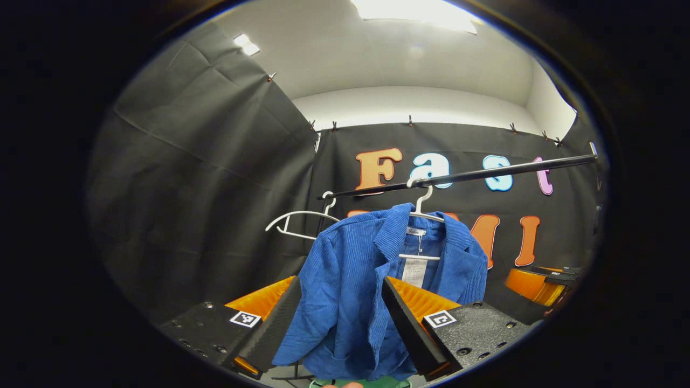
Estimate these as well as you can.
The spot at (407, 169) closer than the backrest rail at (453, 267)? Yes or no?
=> No backrest rail in this image
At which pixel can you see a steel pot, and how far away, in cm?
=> No steel pot visible
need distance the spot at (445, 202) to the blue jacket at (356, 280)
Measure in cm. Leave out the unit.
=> 65
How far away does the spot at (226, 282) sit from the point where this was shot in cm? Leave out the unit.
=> 51
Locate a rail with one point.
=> (463, 175)
